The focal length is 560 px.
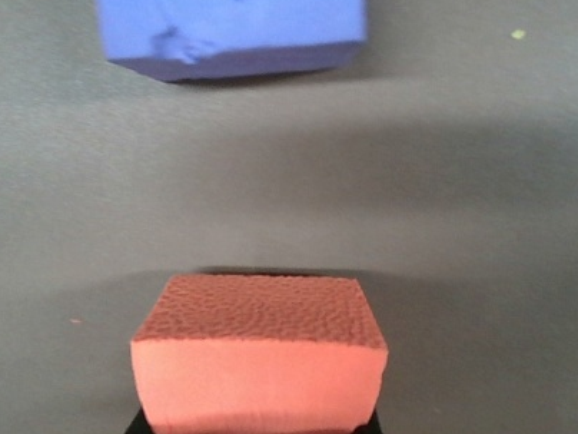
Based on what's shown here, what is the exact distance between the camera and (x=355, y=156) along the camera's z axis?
7.54 inches

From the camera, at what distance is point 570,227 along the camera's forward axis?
0.641 ft

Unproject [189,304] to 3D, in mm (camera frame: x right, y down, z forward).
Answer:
(-27, 24, 154)

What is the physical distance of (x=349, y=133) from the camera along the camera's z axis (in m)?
0.190

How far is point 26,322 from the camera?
0.201m

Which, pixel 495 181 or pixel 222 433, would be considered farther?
pixel 495 181

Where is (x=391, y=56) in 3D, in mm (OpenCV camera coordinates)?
(34, -54, 186)

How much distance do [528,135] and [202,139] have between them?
11.2 centimetres

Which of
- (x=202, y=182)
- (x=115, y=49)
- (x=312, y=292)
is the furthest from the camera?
(x=202, y=182)

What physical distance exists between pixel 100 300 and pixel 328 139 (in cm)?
9.9

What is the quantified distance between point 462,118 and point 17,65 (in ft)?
0.497

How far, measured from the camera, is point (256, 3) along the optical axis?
0.129 metres

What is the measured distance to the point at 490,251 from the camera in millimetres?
197

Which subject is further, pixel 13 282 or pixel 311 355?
pixel 13 282

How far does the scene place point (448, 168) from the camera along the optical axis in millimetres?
192

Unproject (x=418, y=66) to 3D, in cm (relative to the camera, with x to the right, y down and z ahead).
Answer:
(4.4, -5.1, 18.7)

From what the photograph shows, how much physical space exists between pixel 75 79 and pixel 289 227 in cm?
8.8

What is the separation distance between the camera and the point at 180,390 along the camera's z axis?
131mm

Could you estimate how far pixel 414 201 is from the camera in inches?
7.63

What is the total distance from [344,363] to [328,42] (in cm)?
7.6

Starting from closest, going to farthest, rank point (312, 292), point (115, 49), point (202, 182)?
point (115, 49) → point (312, 292) → point (202, 182)

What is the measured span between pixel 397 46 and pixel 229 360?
0.118 meters
